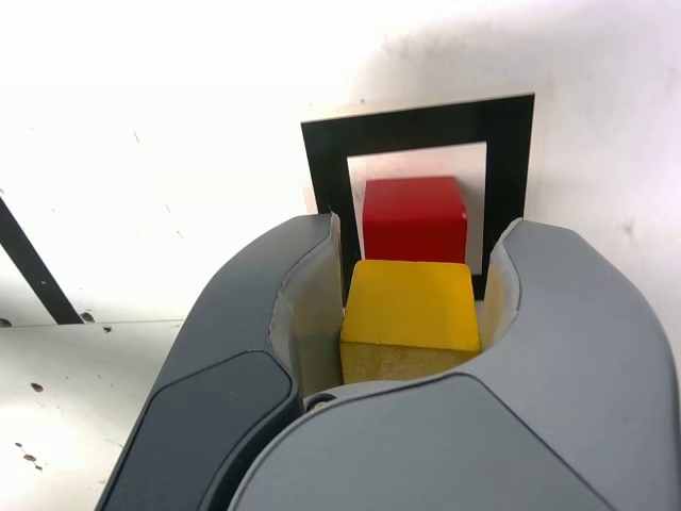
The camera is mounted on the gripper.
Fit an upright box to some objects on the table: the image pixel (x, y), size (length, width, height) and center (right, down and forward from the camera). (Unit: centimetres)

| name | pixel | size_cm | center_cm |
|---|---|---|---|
| red cube | [415, 219] | [4.0, 2.2, 3.8] | [3.1, -1.8, 18.0] |

